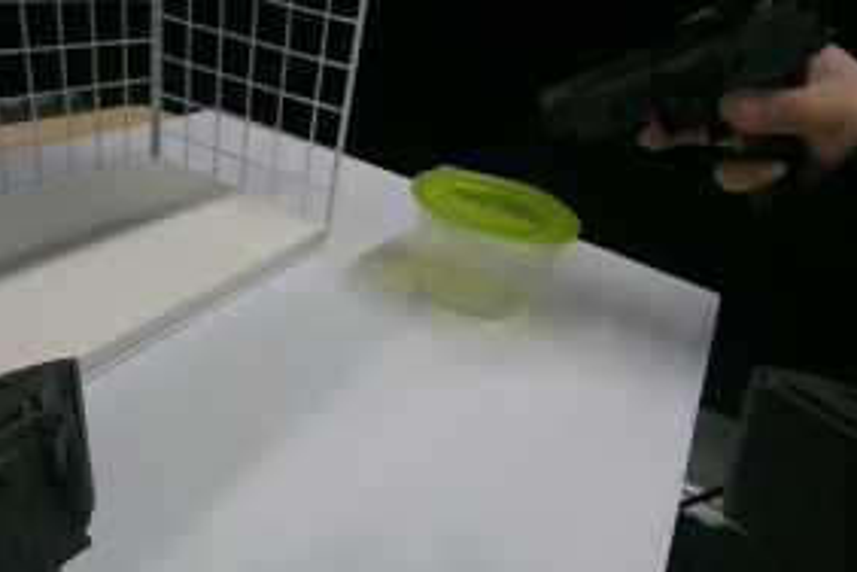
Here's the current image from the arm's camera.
From where the picture was taken, the container is about 37.4 cm away.
For the container, the width is 8.2 cm.
